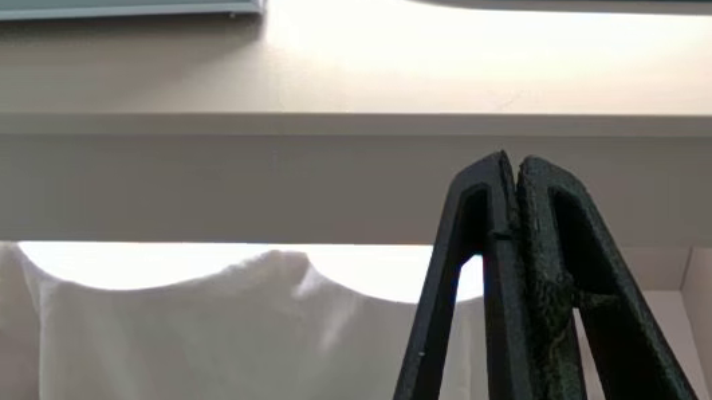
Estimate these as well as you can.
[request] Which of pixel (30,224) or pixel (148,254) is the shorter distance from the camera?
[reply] I'd say pixel (30,224).
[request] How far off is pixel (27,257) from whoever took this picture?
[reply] About 77.5 cm.
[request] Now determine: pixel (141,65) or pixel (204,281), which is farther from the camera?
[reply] Pixel (204,281) is farther.
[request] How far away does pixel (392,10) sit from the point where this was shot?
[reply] Close to 55.6 cm.
